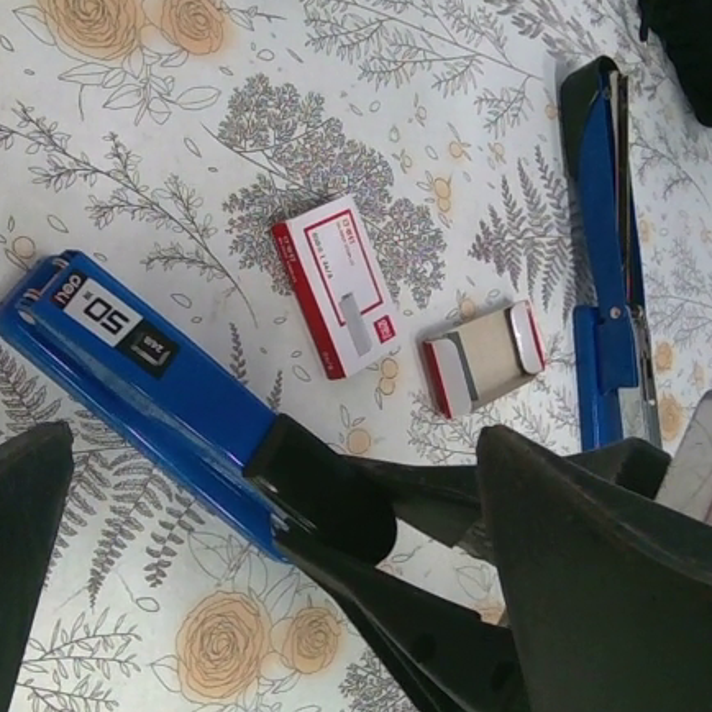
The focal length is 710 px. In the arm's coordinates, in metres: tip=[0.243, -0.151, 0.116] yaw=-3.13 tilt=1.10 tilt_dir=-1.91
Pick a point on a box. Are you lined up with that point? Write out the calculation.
Box: at (324, 238)
Spot straight below the gripper: (111, 435)
Offset right in the image ≈ 0.085 m
Offset up in the image ≈ 0.078 m
Image right, in the arm's axes = (cos(yaw), sin(yaw)) = (cos(-3.13), sin(-3.13)) = (-1.000, -0.012)
Image up, in the arm's axes = (-sin(yaw), cos(yaw)) = (0.012, -1.000)
Move = offset right · image right + offset up · image up = 0.085 · (-1.000, -0.012) + 0.078 · (0.012, -1.000) = (-0.084, -0.079) m
Goal = tip + move = (0.243, -0.151) + (-0.084, -0.079) = (0.159, -0.230) m
Distance to move = √((-0.084)² + (-0.079)²) = 0.115 m
Lined up (within 0.02 m)? 0.115 ≥ 0.02, so no
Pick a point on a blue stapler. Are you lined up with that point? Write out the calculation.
Blue stapler: at (617, 406)
Spot straight below the gripper: (111, 435)
Offset right in the image ≈ 0.282 m
Offset up in the image ≈ 0.015 m
Image right, in the arm's axes = (cos(yaw), sin(yaw)) = (cos(-3.13), sin(-3.13)) = (-1.000, -0.012)
Image up, in the arm's axes = (-sin(yaw), cos(yaw)) = (0.012, -1.000)
Move = offset right · image right + offset up · image up = 0.282 · (-1.000, -0.012) + 0.015 · (0.012, -1.000) = (-0.282, -0.018) m
Goal = tip + move = (0.243, -0.151) + (-0.282, -0.018) = (-0.039, -0.169) m
Distance to move = √((-0.282)² + (-0.018)²) = 0.283 m
Lined up (within 0.02 m)? 0.283 ≥ 0.02, so no
